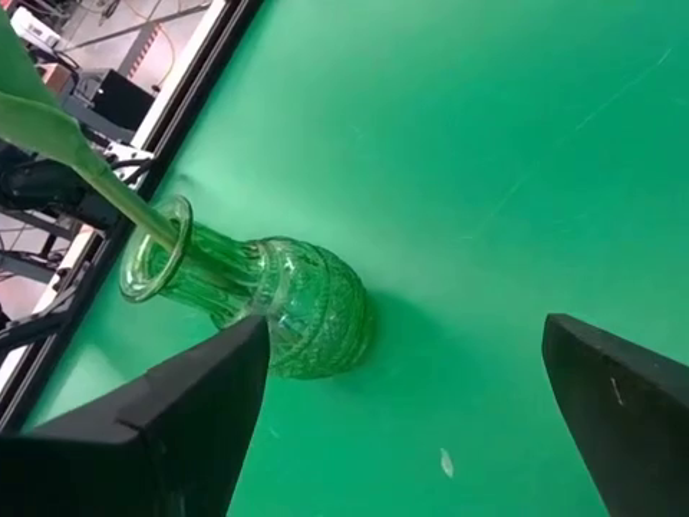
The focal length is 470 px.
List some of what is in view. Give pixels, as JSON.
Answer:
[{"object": "green glass vase", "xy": [261, 293]}]

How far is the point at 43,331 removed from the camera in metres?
0.563

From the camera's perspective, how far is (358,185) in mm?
337

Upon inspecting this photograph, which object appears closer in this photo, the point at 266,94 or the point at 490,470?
the point at 490,470

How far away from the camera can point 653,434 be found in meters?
0.072

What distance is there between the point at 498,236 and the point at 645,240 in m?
0.069

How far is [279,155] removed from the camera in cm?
42.6

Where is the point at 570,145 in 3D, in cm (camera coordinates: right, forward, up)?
(11.8, 23.6, 5.9)

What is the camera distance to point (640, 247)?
19.6 cm

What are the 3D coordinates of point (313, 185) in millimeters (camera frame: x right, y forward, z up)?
(-24, 374, 58)

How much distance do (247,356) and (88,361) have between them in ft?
1.697

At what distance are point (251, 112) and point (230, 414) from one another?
46.4cm

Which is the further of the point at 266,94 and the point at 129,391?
the point at 266,94

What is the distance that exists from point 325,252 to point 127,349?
12.43 inches

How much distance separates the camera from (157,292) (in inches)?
7.64

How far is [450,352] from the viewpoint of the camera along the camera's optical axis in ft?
0.781

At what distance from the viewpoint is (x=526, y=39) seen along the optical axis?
285mm

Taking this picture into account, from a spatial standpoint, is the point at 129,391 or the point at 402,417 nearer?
the point at 129,391
